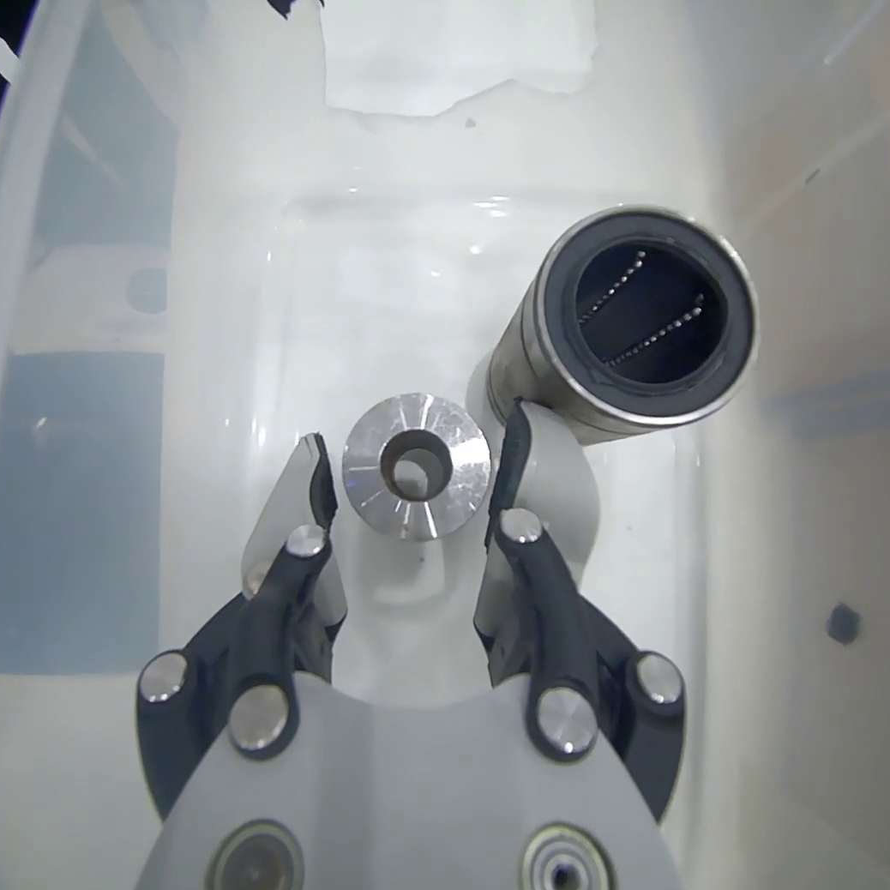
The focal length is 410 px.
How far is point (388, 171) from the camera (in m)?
0.166
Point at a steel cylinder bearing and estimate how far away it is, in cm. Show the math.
Location: (531, 350)
Edges: (529, 286), (730, 398)
Span in the image = √((730 − 529)² + (398 − 286)²) = 230 px
Physical span ≈ 5.0 cm
Distance = focal length × physical span / span in the image = 410 × 5.0 / 230 = 8.9 cm
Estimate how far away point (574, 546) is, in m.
0.096
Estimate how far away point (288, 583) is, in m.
0.079
